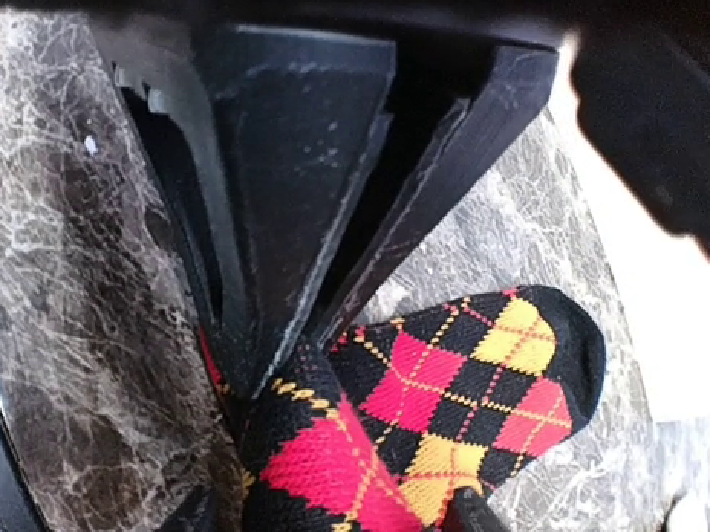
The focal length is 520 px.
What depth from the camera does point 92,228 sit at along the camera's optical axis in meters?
0.122

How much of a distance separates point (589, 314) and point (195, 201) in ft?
0.787

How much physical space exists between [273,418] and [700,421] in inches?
16.82

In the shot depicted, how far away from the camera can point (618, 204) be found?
0.285 m

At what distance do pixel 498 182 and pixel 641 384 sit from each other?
173mm

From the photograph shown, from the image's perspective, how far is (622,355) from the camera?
285 millimetres

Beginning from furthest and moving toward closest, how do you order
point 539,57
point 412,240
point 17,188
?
point 17,188
point 412,240
point 539,57

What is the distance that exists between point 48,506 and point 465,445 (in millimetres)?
134

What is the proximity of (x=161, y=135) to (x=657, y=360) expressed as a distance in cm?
31.2

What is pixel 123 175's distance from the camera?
131 mm

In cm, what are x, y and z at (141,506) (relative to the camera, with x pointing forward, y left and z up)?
(11.3, 5.2, -6.0)

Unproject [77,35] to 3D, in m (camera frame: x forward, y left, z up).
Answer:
(0.129, 0.081, 0.067)

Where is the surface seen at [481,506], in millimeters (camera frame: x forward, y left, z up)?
(81, -22, -41)

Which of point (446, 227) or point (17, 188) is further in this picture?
point (446, 227)

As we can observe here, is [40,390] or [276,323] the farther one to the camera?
[40,390]

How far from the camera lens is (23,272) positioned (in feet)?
0.357

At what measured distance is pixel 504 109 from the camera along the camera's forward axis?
0.069 meters

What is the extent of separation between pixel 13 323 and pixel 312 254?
83 mm

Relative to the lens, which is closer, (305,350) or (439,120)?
(439,120)

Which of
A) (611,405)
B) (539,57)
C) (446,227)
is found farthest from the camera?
(611,405)

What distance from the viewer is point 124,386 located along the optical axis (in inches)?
4.66

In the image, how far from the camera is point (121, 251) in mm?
126

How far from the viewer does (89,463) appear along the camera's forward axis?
0.355 feet
